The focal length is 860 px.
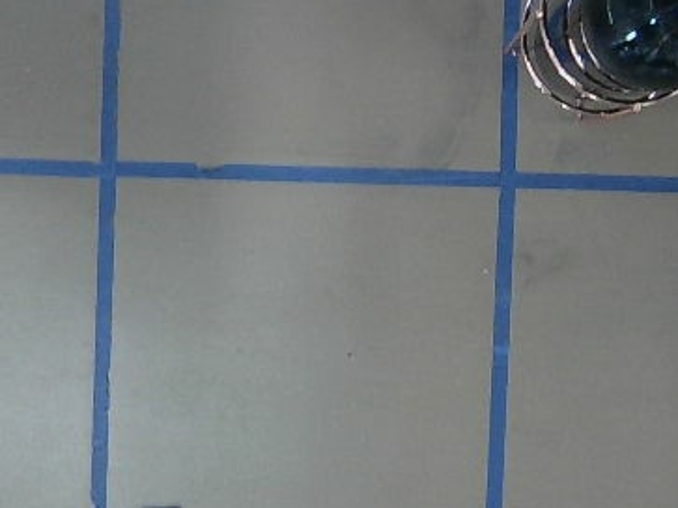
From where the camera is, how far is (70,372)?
0.550m

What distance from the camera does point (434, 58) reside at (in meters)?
0.517

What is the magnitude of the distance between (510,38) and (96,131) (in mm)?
260

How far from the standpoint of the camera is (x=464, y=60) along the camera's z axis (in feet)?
1.691

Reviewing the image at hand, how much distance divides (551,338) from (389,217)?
124 mm

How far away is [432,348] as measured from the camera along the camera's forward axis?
533 mm

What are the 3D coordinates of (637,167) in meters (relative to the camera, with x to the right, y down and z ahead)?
(0.181, -0.053, 0.514)

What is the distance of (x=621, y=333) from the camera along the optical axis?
0.523 metres

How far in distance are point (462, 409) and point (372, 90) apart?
0.204m

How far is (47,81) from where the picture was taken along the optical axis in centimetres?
53.4

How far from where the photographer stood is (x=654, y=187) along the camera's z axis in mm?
514

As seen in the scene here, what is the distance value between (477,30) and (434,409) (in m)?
0.234

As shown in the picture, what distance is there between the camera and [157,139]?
533 millimetres

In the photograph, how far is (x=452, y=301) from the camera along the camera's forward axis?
1.736 feet

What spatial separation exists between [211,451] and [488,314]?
19.0 centimetres

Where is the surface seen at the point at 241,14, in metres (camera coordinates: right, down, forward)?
(-0.059, -0.146, 0.522)

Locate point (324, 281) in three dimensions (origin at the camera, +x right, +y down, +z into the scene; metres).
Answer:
(-0.009, 0.016, 0.534)

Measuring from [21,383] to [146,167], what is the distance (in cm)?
15.6
